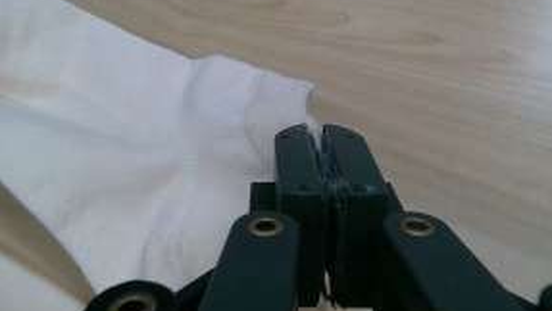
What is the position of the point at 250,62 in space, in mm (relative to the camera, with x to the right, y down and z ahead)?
(-13, -50, 223)

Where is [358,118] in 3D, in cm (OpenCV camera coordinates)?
(3.8, -1.7, 19.1)

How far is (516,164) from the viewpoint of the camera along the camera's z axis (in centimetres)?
16.5

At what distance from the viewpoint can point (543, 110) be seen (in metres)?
0.176

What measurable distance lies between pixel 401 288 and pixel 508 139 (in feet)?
0.443

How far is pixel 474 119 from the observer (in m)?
0.180

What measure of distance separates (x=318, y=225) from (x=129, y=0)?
0.252 m

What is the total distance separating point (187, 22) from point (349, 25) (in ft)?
0.322

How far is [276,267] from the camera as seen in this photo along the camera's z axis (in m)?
0.061

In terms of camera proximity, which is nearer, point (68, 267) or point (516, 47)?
point (68, 267)

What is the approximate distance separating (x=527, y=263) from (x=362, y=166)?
0.331 feet

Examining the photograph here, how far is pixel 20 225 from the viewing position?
0.192m

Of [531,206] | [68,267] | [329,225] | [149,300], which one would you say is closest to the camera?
[149,300]

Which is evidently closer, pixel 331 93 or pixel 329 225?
pixel 329 225

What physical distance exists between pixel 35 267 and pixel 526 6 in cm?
26.5

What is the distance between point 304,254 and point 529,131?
141 mm

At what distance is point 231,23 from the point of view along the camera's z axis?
24.3cm

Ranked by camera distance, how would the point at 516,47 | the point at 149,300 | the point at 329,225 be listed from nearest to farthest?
the point at 149,300 < the point at 329,225 < the point at 516,47

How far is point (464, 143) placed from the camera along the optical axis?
0.175 m

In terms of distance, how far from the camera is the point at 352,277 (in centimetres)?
7.8

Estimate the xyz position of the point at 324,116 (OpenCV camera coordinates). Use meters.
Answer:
(0.023, -0.019, 0.196)

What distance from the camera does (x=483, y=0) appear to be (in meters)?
0.218

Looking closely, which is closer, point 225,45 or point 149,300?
point 149,300
